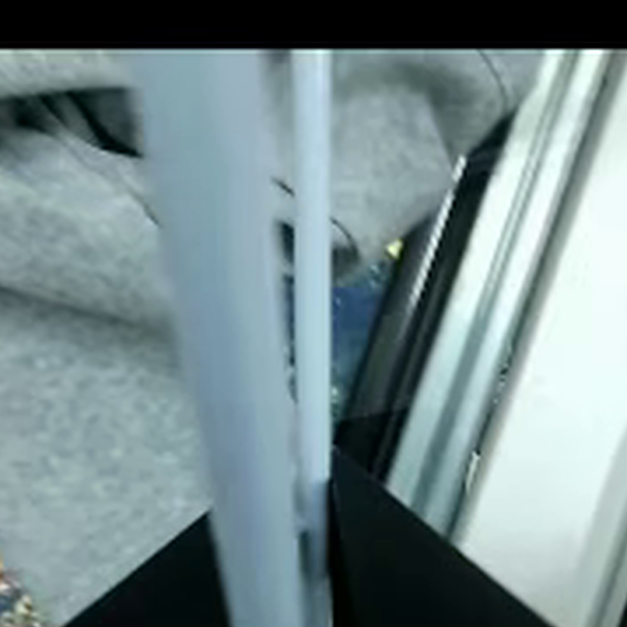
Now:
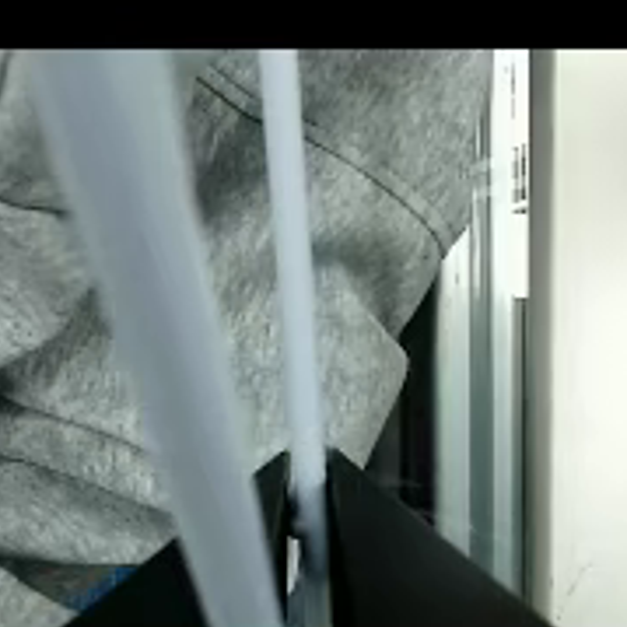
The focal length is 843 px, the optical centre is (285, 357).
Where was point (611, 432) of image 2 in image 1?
[617, 277]
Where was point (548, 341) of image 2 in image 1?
[589, 187]
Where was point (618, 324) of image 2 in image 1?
out of view
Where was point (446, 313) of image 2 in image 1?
[518, 136]
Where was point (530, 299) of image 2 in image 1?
[586, 150]
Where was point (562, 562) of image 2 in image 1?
[547, 362]
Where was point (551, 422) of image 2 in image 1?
[572, 250]
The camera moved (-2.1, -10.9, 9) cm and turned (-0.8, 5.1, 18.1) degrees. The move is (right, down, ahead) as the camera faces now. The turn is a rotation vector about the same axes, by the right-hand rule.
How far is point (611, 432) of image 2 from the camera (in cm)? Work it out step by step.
Match in image 1: (617, 277)
Lens distortion: small
With the camera's turn undone = (617, 277) rotated by (0.8, -5.1, -18.1) degrees = (493, 183)
Shift in y = 183 - 432 = -249 px
Pixels from centre = 183 - 357 = -174 px
Depth = (focal length * move down - pixels from centre * move ahead) / shift = (843 * (-10.9) - (-174) * 9) / (-249) = (-9188.7 - (-1566)) / (-249) = -7622.7 / (-249) = 30.6 cm
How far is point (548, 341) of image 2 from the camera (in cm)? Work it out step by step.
Match in image 1: (589, 187)
Lens distortion: small
With the camera's turn undone = (589, 187) rotated by (0.8, -5.1, -18.1) degrees = (441, 106)
Shift in y = 106 - 341 = -235 px
Pixels from centre = 106 - 357 = -251 px
Depth = (focal length * move down - pixels from centre * move ahead) / shift = (843 * (-10.9) - (-251) * 9) / (-235) = (-9188.7 - (-2259)) / (-235) = -6929.7 / (-235) = 29.5 cm
